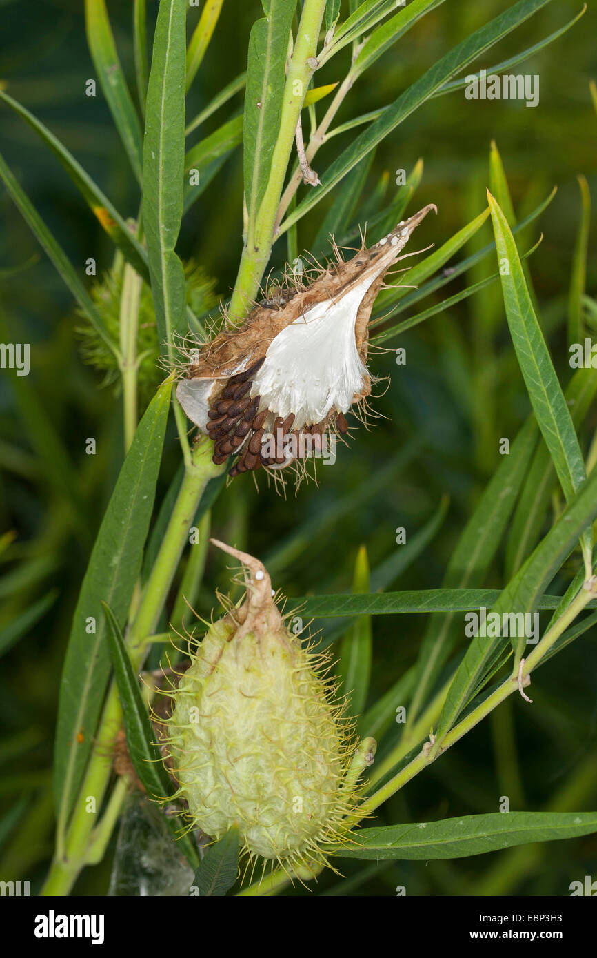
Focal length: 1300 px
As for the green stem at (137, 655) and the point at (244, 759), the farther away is the green stem at (137, 655).
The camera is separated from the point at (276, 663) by 21.8 cm.
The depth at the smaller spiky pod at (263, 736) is 21.5 cm.
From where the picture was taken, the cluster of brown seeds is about 22.7 cm away.
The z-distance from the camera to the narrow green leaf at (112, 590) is 24.5 cm.
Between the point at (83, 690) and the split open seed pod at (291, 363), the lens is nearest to the split open seed pod at (291, 363).
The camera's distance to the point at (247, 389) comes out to 22.5 cm.
